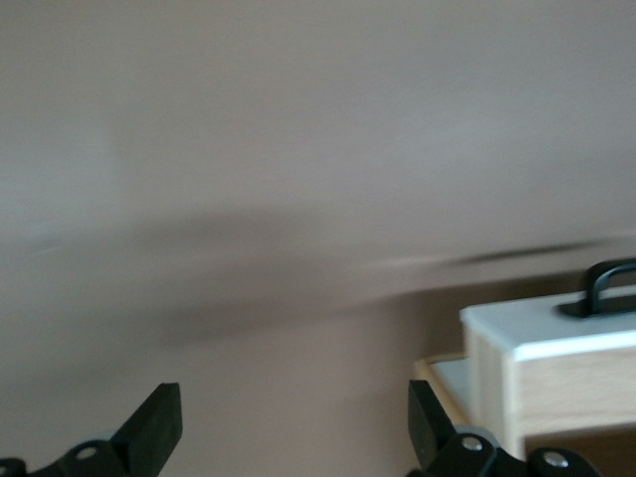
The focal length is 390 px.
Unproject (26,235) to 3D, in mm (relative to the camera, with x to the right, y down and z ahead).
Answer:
(-292, -8, 378)

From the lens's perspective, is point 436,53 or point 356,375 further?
point 356,375

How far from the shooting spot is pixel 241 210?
388mm

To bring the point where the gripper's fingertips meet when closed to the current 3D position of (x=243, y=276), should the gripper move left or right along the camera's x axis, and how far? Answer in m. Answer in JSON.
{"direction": "left", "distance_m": 0.070}

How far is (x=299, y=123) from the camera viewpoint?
376 mm

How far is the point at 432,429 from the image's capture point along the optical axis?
0.378 feet

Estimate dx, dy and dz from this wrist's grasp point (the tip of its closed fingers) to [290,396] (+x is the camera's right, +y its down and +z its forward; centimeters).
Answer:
(-2.4, 11.0, 26.7)

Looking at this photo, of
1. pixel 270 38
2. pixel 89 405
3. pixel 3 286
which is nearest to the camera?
pixel 270 38

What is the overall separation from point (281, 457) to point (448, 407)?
0.694 ft

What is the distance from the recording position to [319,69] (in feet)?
1.206

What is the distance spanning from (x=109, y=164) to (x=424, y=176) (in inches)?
12.30

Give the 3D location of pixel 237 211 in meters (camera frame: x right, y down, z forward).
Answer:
(-0.085, -0.032, 0.388)

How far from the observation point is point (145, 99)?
1.189 ft

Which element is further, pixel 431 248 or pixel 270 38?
pixel 431 248

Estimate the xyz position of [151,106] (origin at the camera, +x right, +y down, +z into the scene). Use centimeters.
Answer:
(-16.1, -12.9, 36.4)

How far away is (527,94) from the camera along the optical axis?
1.263ft

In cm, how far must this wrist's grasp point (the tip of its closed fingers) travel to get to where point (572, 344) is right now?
20.3

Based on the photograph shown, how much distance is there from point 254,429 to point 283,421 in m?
0.034

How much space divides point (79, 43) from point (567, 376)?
0.522 m

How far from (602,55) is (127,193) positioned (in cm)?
49.2

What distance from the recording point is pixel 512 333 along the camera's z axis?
0.898ft

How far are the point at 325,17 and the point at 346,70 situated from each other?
5.1 cm

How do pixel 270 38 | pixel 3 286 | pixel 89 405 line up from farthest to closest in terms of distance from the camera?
pixel 89 405, pixel 3 286, pixel 270 38

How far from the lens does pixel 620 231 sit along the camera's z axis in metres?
0.420

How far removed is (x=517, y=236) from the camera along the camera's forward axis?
0.413 metres

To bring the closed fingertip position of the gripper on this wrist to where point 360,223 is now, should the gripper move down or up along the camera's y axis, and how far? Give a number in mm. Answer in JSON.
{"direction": "up", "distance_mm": 83}

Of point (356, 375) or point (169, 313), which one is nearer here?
point (169, 313)
